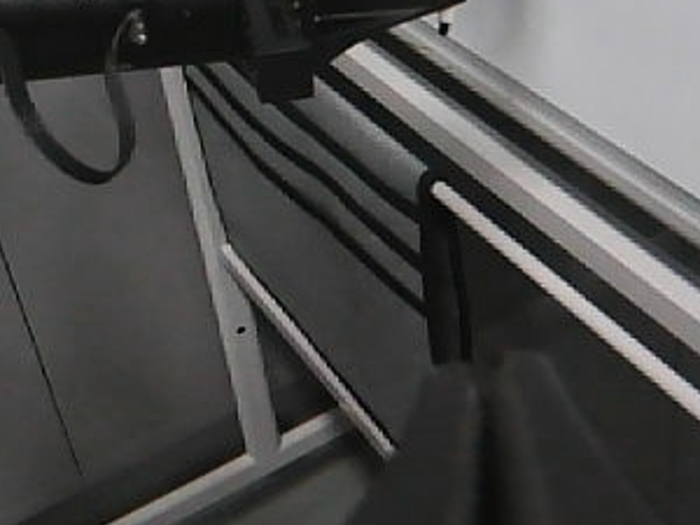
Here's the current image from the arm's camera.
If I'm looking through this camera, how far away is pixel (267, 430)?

About 4.5 feet

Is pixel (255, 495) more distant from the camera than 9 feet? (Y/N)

N

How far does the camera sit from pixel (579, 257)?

About 1.7 feet

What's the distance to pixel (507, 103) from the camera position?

About 1.7 feet

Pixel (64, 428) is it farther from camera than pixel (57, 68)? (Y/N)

Y

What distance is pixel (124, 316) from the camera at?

About 4.0 feet

